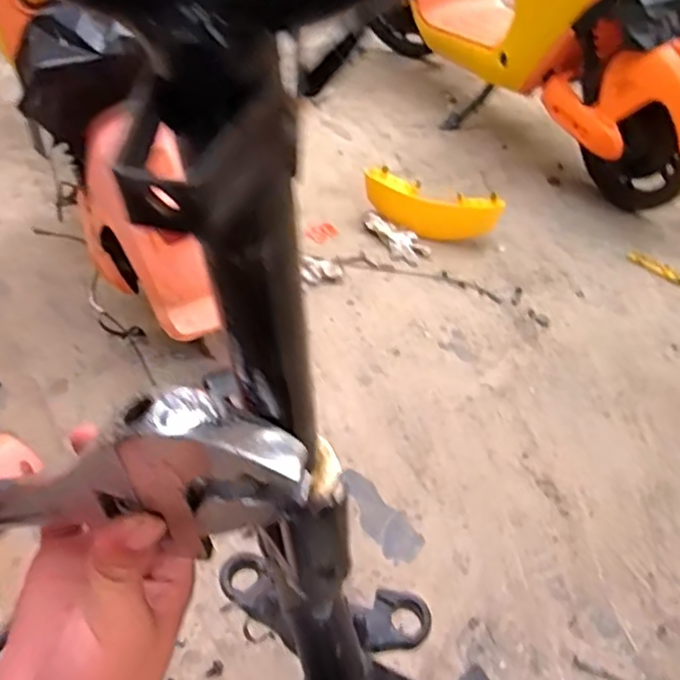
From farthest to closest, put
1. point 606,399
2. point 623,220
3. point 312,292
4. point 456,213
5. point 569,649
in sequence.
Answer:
point 623,220, point 456,213, point 312,292, point 606,399, point 569,649

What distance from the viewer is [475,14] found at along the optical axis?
2.038m

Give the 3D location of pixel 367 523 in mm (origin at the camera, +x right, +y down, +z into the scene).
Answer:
(39, 262, 921)

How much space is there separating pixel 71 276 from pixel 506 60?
4.401ft

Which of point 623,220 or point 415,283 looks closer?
point 415,283

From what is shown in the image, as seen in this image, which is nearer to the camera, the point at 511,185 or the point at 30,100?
the point at 30,100

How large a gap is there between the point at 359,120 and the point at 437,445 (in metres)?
1.343

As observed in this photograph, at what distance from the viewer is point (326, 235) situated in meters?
1.485

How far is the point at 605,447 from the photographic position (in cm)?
106.2

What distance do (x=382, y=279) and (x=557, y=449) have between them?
524 millimetres

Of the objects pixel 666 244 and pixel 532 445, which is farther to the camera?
pixel 666 244

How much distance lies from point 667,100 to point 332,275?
834mm

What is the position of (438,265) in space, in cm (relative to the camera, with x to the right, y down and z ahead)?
(21.9, -16.6, 142.9)

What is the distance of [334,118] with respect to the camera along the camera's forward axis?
2004mm

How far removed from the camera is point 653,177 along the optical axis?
1.597 m

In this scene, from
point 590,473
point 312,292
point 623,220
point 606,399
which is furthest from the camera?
point 623,220

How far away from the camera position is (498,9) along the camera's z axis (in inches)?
78.94

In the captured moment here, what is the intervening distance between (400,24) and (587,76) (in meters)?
1.132

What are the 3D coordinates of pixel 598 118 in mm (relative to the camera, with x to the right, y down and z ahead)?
(616, -528, 1546)

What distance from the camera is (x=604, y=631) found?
2.722 feet

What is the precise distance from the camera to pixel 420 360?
1190 mm

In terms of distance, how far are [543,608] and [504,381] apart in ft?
1.409

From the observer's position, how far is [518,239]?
1535 mm
